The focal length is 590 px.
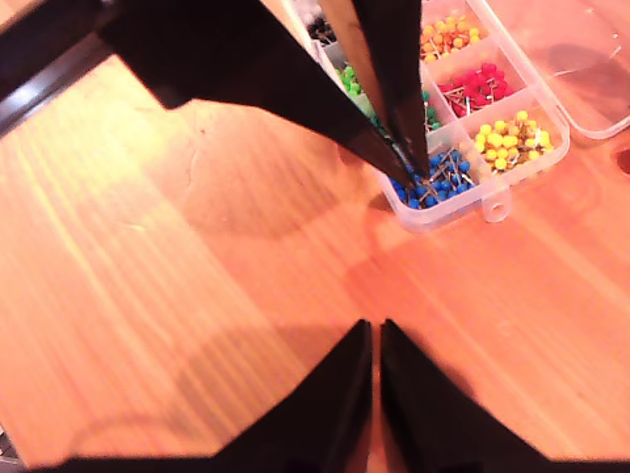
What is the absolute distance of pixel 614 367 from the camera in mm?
180

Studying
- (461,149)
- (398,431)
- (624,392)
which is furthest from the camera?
(461,149)

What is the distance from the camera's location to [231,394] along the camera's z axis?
19.8 cm

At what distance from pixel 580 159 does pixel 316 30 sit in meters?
0.112

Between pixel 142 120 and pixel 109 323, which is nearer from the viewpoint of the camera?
pixel 109 323

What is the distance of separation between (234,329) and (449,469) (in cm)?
14.2

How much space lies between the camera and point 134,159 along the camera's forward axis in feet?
0.775

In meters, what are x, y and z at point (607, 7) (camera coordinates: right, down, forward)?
(0.116, -0.091, 0.226)

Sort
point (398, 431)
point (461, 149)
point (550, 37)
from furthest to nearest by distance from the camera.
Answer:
1. point (550, 37)
2. point (461, 149)
3. point (398, 431)

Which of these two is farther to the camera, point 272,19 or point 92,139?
point 92,139

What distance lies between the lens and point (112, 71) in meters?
0.253

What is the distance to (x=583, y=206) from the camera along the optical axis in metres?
0.200

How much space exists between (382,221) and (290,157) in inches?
1.74

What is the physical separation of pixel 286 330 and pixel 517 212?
0.090 metres

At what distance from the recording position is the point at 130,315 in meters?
0.213

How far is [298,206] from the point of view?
0.218 m

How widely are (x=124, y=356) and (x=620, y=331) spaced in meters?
0.163

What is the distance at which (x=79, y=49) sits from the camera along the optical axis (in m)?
0.132

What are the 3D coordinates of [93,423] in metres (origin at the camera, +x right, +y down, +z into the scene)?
(-0.071, 0.060, 0.202)

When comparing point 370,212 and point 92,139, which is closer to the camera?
point 370,212

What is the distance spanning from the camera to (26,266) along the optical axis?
0.743ft

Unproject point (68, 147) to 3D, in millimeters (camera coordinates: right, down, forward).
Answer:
(-96, -35, 243)

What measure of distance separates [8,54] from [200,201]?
10.2 cm
